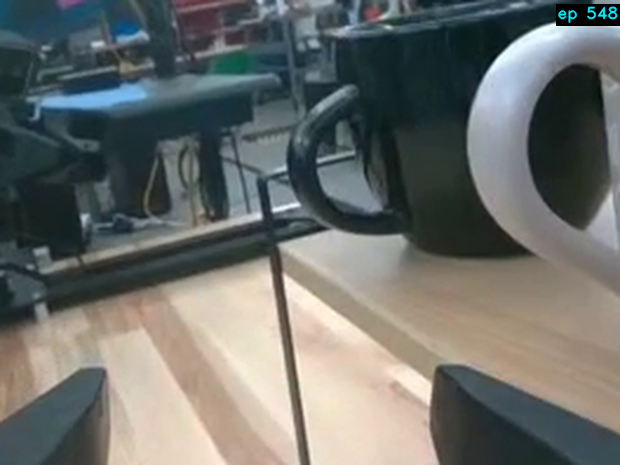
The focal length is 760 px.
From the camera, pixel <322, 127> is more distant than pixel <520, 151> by 4.9 in.
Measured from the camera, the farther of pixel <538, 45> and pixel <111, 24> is pixel <111, 24>.
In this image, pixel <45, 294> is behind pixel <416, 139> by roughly 17.9 in.
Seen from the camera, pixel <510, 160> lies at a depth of 6.5 in.
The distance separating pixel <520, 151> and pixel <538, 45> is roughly 0.9 in.
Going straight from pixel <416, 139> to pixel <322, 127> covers 1.3 in.
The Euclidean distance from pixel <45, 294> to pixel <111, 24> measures 16.0 in.
